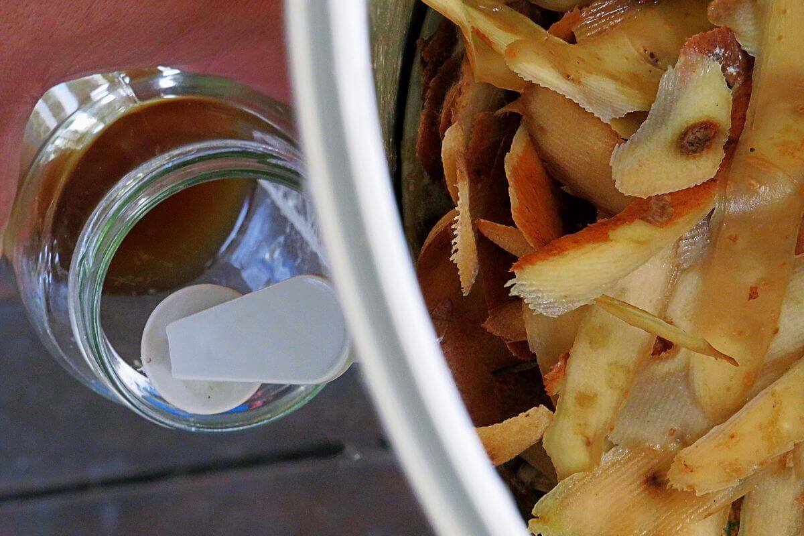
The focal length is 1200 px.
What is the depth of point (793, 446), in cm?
29.8
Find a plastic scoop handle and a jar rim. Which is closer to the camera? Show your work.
Plastic scoop handle: at (264, 338), depth: about 34.5 cm
Jar rim: at (124, 220), depth: about 42.3 cm
Compare the depths: 34.5 < 42.3
Closer: plastic scoop handle
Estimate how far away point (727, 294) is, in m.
0.300
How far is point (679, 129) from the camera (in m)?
0.287
